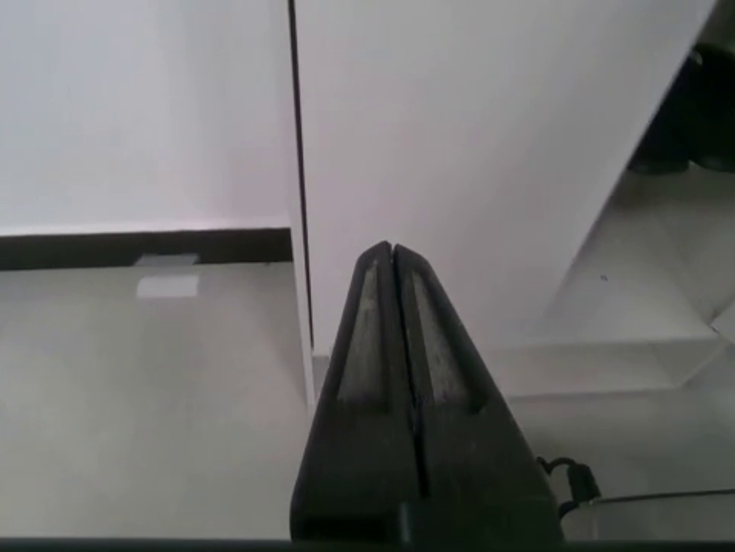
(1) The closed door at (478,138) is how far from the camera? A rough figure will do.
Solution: 33cm
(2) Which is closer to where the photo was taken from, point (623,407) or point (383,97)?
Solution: point (383,97)
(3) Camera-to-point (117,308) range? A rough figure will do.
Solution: 59cm
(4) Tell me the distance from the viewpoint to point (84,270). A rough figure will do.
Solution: 62cm
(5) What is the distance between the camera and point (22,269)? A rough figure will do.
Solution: 62cm
